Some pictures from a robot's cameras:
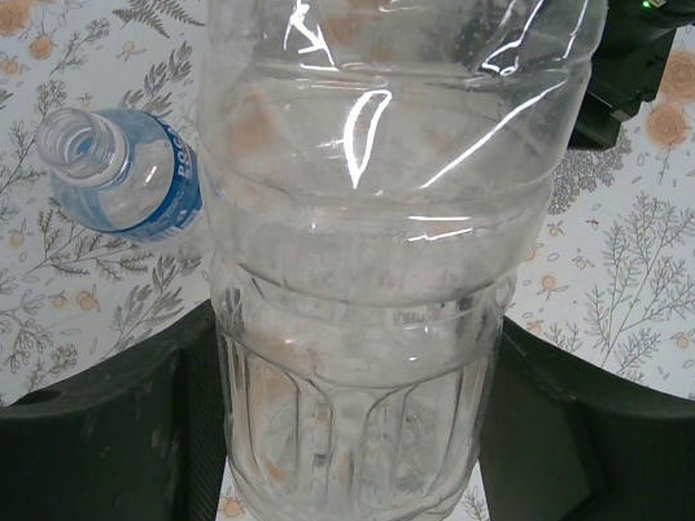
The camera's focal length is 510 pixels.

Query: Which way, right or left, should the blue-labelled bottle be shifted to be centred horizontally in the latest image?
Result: Right.
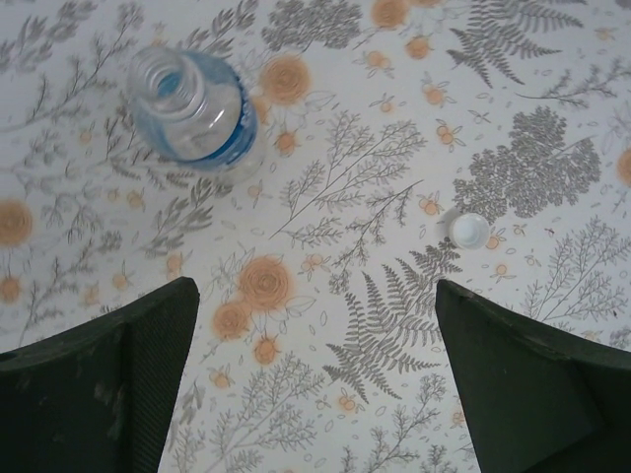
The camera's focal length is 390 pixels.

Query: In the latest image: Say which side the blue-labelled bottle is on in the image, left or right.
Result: Left.
